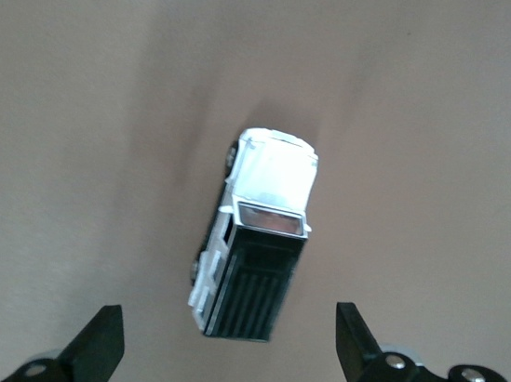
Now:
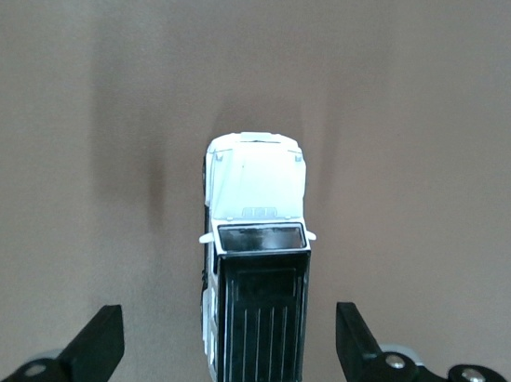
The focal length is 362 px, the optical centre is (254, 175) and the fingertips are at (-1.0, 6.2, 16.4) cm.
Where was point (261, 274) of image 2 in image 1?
[264, 249]
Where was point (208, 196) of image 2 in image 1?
[233, 175]
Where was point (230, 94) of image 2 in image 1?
[267, 95]
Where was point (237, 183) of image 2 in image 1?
[262, 171]
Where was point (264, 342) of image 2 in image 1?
[251, 303]
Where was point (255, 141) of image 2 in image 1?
[283, 140]
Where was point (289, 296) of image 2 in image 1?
[280, 270]
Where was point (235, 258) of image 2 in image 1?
[248, 231]
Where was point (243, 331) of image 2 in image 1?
[237, 290]
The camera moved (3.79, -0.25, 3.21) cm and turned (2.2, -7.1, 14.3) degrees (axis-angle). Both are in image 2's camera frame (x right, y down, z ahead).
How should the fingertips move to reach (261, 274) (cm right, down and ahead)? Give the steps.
Match in image 1: (264, 249)
Lens distortion: small
Without the rotation = (264, 249) rotated by (-2.2, 7.1, -14.3) degrees = (329, 254)
Parallax in x = 329 − 261 = 68 px
Pixels from centre = 329 − 254 = 75 px
Depth = (focal length × move right − pixels from centre × move ahead) / parallax = (362 × 3.79 − 75 × 3.21) / 68 = (1371.98 − 240.75) / 68 = 1131.23 / 68 = 16.6 cm
Right of the camera = (x − centre x) × depth / focal length = (261 − 254) × 16.6 / 362 = 0.3 cm
Down from the camera = (y − centre y) × depth / focal length = (274 − 175) × 16.6 / 362 = 4.5 cm
Offset = (right, down, depth) − fingertips = (0.3, 4.5, 16.6) − (-1.0, 6.2, 16.4) = (1.3, -1.7, 0.2) cm
Between the fingers? maybe
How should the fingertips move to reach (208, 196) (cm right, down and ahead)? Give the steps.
Match in image 1: (233, 175)
Lens distortion: small
Without the rotation = (233, 175) rotated by (-2.2, 7.1, -14.3) degrees = (280, 188)
Parallax in x = 280 − 208 = 72 px
Pixels from centre = 280 − 254 = 26 px
Depth = (focal length × move right − pixels from centre × move ahead) / parallax = (362 × 3.79 − 26 × 3.21) / 72 = (1371.98 − 83.46) / 72 = 1288.52 / 72 = 17.9 cm
Right of the camera = (x − centre x) × depth / focal length = (208 − 254) × 17.9 / 362 = -2.3 cm
Down from the camera = (y − centre y) × depth / focal length = (196 − 175) × 17.9 / 362 = 1.0 cm
Offset = (right, down, depth) − fingertips = (-2.3, 1.0, 17.9) − (-1.0, 6.2, 16.4) = (-1.3, -5.2, 1.5) cm
Between the fingers? no
